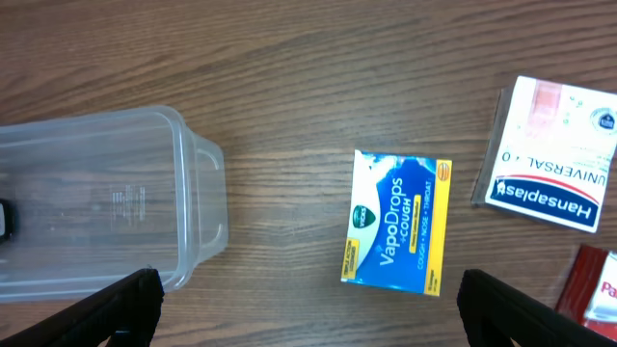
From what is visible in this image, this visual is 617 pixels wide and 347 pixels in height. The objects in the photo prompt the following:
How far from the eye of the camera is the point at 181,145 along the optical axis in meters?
0.22

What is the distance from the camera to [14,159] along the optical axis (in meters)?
0.36

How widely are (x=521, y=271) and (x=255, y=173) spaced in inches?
10.05

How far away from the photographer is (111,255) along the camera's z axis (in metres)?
0.33

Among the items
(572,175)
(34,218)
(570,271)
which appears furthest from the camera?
(34,218)

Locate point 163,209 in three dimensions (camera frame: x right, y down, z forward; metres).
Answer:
(-0.149, 0.039, 0.326)

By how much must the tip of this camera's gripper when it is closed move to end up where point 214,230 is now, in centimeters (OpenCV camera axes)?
(-7.7, 1.5, 16.9)

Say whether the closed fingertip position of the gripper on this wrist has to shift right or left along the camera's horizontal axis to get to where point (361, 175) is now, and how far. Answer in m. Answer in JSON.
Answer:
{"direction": "right", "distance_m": 0.047}

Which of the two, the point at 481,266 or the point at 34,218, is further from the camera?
the point at 34,218

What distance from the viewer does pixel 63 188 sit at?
34.7cm

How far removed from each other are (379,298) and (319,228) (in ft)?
0.27

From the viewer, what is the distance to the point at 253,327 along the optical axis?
0.30m

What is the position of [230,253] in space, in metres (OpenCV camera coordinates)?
(-0.074, 0.081, 0.310)

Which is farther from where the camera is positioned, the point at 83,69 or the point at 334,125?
the point at 83,69

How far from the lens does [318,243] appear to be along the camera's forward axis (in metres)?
0.30

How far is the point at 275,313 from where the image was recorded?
0.30m

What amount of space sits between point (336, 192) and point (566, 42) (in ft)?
0.81

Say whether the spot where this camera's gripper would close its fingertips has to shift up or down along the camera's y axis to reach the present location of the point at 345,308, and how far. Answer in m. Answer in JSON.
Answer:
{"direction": "down", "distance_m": 0.092}

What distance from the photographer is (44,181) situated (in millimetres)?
351

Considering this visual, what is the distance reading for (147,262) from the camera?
0.32 meters

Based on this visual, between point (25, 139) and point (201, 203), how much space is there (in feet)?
0.55

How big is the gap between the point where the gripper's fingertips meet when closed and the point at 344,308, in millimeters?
218

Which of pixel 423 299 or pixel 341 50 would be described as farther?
pixel 341 50

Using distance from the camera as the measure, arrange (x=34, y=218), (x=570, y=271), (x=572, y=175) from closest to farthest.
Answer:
(x=572, y=175)
(x=570, y=271)
(x=34, y=218)

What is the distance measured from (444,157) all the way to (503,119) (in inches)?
2.20

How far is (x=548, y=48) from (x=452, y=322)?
0.856 feet

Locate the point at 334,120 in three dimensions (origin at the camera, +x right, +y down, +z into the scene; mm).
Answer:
(28, -50, 306)
